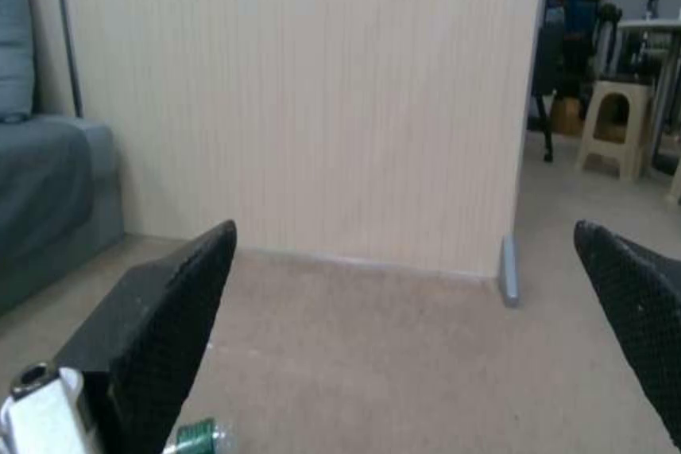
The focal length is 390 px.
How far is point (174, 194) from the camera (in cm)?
129.3
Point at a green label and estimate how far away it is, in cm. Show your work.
Position in the image: (195, 446)
Edge pixels: (177, 450), (214, 448)
Span in the image = √((214 - 177)² + (450 - 448)²) = 37 px
Physical span ≈ 5.6 cm
Distance = focal length × physical span / span in the image = 390 × 5.6 / 37 = 59.0 cm
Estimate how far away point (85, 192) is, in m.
1.117
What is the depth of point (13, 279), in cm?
93.7
